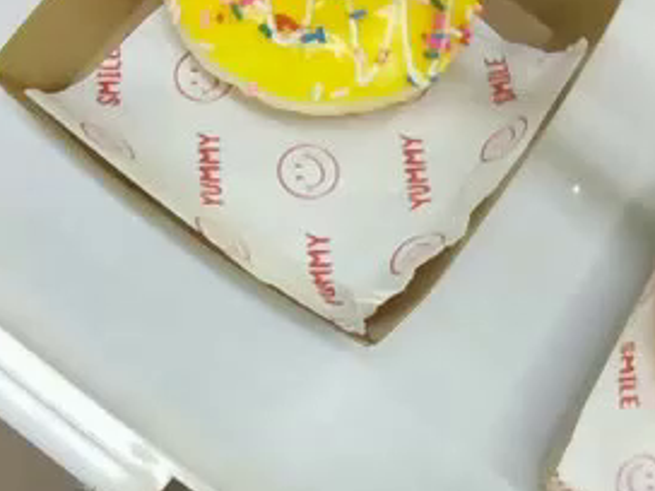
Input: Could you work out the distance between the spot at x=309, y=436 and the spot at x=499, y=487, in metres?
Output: 0.06
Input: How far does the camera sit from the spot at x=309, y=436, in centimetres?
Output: 24
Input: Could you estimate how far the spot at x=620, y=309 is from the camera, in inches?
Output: 10
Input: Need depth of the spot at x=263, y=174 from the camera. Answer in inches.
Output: 10
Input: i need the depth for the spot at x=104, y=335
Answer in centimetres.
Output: 24
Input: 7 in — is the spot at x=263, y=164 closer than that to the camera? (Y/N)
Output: N
